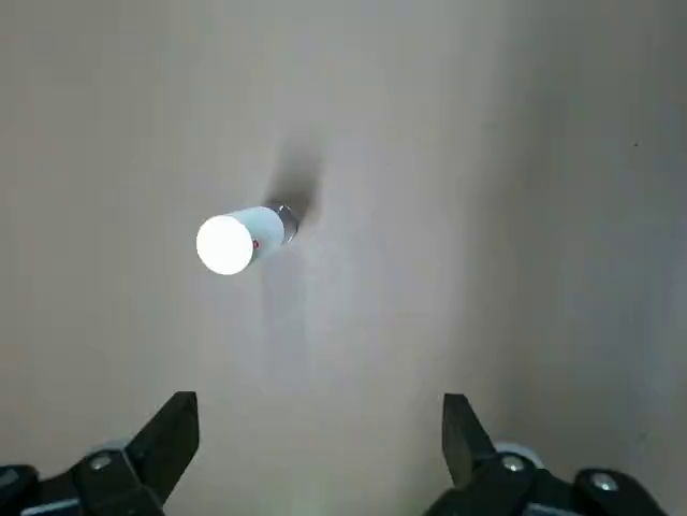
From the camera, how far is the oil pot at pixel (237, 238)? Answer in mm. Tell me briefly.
Looks like 411 mm.
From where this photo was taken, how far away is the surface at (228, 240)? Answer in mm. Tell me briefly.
Looks like 412 mm.
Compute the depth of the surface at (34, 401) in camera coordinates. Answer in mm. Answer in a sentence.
That's 696 mm.
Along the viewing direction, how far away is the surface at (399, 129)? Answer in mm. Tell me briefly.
538 mm, roughly.
